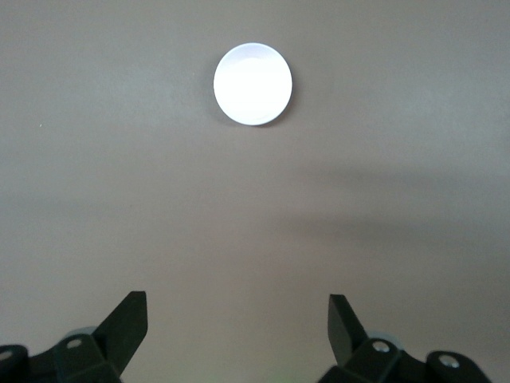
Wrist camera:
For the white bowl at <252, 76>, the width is 0.124m.
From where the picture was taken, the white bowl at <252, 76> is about 0.496m away.
